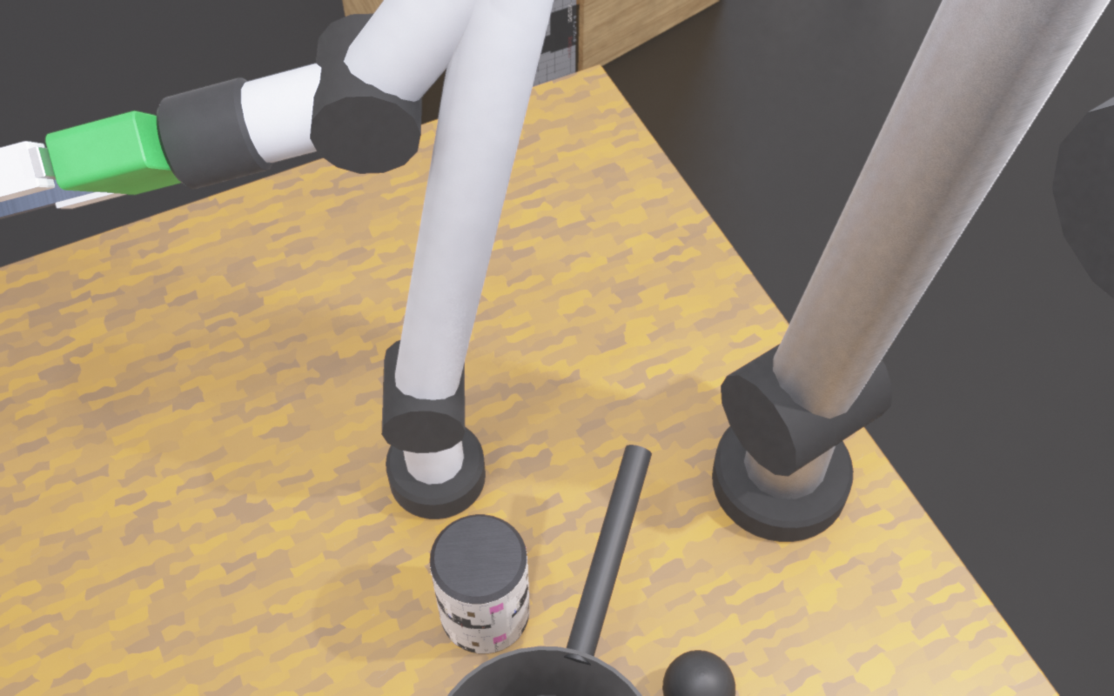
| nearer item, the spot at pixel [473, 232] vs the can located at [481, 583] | spot at pixel [473, 232] |
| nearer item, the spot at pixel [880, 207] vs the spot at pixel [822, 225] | spot at pixel [880, 207] |
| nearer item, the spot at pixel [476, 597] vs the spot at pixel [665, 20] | spot at pixel [476, 597] |
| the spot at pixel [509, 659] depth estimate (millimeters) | 914 |
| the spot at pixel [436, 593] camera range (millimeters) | 956 |
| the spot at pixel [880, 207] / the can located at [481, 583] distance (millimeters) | 409 |
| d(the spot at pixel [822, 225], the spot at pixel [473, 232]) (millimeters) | 1613 |
